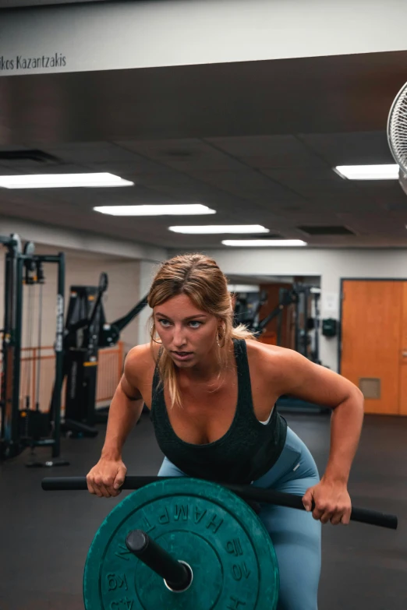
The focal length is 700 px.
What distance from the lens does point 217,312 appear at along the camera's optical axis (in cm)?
134

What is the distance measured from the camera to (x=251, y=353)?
1.46 meters

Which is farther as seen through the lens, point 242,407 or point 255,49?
point 255,49

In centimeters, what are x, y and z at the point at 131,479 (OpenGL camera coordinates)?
(-14, -35, -139)

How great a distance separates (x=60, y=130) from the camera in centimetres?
327

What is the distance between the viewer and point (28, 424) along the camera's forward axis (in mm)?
6090

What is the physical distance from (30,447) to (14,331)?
1.18 m

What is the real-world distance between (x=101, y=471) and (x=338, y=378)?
528mm

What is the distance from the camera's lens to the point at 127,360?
1560mm

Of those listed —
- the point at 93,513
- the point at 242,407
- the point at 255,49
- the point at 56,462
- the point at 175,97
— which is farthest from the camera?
the point at 56,462

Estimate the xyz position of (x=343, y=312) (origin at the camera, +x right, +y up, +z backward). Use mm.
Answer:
(1997, -111, -9977)

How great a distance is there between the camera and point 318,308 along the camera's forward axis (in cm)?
1174

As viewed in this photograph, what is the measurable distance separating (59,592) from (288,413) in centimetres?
661

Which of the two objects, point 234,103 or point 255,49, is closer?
point 255,49

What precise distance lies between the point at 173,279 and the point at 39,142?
2528 millimetres

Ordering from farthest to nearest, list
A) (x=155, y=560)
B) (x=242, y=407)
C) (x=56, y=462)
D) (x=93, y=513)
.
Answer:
(x=56, y=462), (x=93, y=513), (x=242, y=407), (x=155, y=560)

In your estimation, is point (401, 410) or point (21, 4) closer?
point (21, 4)

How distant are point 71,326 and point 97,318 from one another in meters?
0.29

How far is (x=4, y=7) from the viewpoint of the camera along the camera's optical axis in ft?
7.84

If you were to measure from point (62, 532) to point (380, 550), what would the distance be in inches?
71.4

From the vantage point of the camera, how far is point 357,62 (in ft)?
7.20

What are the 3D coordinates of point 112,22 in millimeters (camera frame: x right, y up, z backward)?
(-301, 934, -2314)

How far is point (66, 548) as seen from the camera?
380 cm
